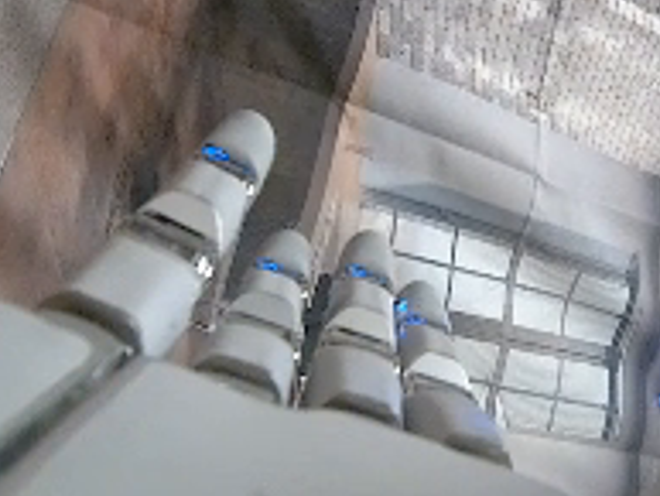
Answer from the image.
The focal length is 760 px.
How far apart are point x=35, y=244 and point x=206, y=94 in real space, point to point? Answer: 14.1 centimeters
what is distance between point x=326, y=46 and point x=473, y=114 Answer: 13.0 centimeters
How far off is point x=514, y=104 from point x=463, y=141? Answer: 5.8 centimeters
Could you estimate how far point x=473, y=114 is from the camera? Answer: 61.2 centimeters
